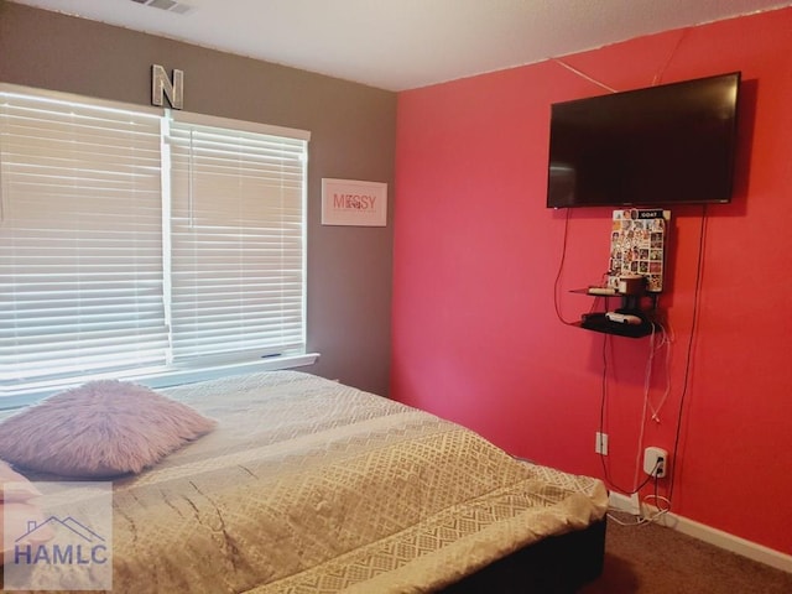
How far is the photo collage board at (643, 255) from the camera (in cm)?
269.3
